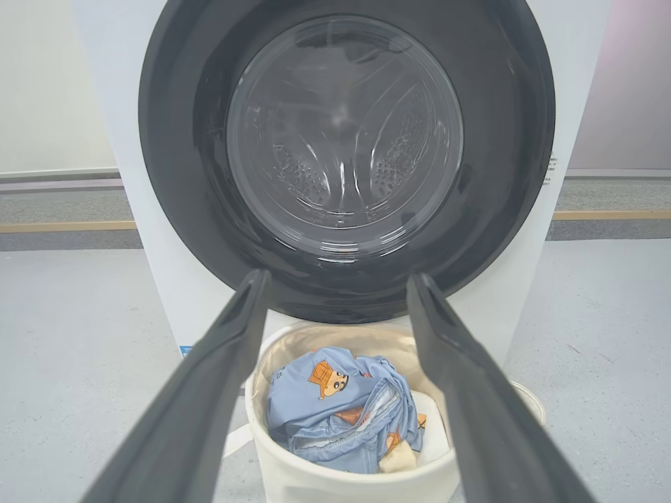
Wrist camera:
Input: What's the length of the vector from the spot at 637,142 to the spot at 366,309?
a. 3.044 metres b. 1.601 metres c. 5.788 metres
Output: b. 1.601 metres
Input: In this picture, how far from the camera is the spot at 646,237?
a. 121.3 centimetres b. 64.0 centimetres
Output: a. 121.3 centimetres
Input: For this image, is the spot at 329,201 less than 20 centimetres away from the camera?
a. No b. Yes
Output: a. No
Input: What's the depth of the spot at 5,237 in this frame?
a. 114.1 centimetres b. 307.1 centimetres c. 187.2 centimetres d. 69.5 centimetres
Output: a. 114.1 centimetres
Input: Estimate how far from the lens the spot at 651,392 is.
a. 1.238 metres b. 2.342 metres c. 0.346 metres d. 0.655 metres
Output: d. 0.655 metres
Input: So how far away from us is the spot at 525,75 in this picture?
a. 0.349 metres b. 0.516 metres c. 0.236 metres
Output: a. 0.349 metres
